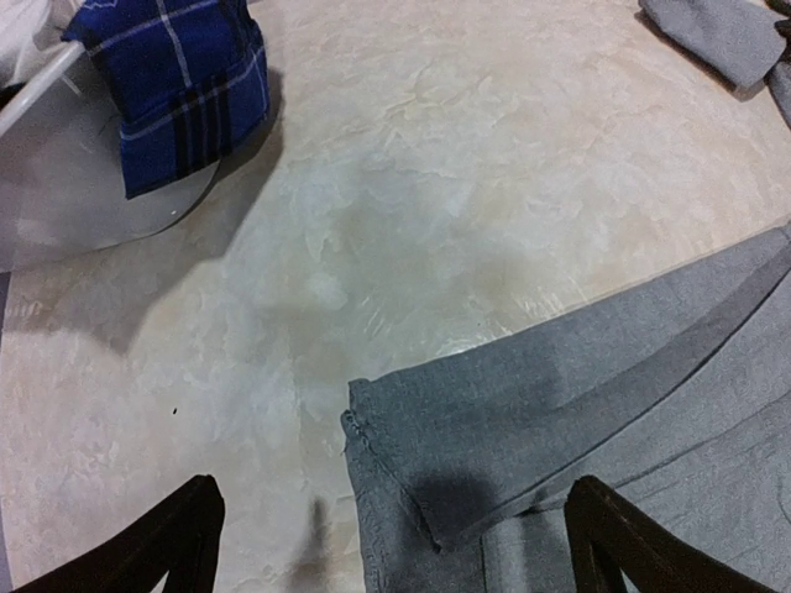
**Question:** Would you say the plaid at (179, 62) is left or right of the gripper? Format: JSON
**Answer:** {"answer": "left"}

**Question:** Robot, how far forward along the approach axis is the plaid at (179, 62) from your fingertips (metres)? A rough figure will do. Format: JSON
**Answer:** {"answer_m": 0.12}

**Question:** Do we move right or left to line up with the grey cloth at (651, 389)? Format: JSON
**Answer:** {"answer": "right"}

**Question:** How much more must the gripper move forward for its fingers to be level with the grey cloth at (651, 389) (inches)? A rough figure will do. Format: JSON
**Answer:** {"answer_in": 3}

